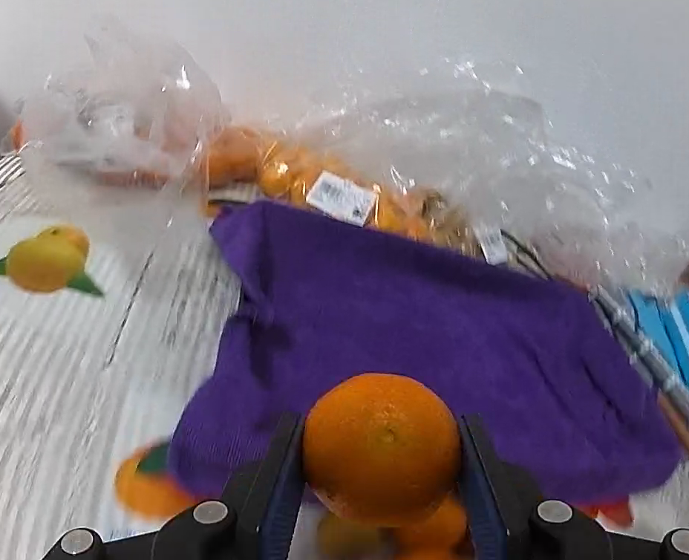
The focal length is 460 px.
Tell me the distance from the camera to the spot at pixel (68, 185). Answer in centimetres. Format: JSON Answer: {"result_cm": 32.0}
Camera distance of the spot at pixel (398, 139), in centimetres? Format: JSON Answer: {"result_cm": 46.0}
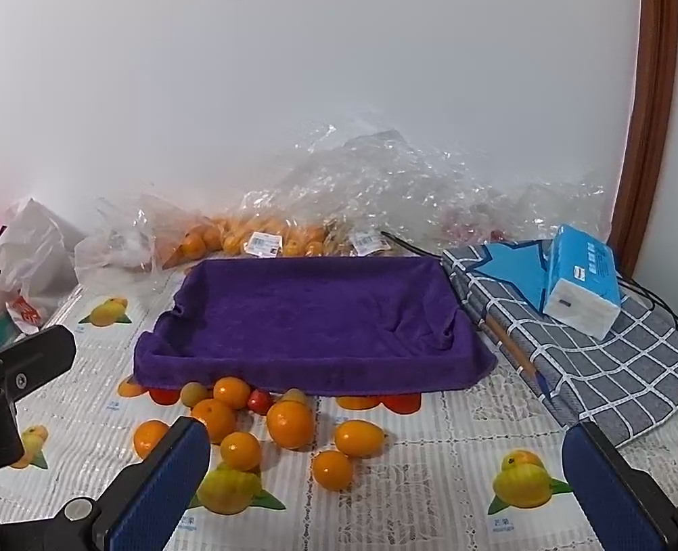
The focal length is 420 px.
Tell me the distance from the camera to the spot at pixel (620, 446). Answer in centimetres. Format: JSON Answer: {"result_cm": 28.8}
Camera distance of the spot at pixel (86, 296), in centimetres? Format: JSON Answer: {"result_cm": 56.6}
